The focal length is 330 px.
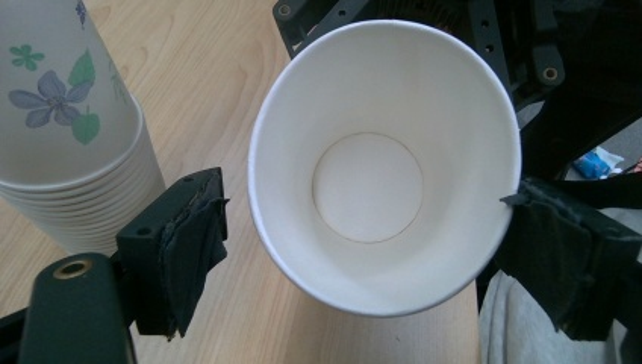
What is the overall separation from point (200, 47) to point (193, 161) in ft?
0.491

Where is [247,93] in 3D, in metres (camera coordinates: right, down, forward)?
(-0.073, -0.089, 0.327)

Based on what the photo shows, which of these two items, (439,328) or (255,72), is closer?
(439,328)

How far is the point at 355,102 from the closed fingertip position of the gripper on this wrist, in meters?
0.032

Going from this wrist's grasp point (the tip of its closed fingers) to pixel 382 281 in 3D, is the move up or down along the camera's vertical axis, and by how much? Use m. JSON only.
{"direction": "down", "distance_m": 0.029}

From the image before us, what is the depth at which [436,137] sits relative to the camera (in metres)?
0.119

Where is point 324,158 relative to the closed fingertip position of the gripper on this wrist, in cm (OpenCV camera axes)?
(-0.8, -1.2, 2.5)

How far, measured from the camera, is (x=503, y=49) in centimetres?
13.4

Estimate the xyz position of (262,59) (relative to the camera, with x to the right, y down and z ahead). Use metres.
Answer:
(-0.064, -0.134, 0.359)

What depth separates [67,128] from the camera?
12.7 centimetres

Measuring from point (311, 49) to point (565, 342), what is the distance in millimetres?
240

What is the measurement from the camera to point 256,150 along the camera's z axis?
0.093 metres

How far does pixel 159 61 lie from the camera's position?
1.069ft

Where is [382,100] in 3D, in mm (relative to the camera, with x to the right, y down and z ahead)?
(22, -29, 119)

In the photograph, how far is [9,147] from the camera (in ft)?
0.402

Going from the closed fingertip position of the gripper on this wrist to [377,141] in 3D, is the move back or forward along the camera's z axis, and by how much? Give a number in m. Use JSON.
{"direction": "forward", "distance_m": 0.024}

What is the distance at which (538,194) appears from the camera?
0.079m

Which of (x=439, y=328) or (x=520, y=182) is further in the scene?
(x=439, y=328)

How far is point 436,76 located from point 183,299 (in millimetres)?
95

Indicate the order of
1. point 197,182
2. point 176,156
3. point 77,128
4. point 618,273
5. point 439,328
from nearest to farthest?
point 618,273, point 197,182, point 77,128, point 439,328, point 176,156

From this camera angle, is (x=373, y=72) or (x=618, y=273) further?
(x=373, y=72)

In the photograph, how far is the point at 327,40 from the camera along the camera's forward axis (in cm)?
9.4

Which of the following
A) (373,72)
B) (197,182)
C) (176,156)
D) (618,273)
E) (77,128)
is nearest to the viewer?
(618,273)

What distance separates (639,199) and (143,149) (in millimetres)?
372

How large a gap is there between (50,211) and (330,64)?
0.150 meters

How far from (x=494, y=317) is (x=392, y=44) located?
0.814ft

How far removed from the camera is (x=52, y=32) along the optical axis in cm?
10.7
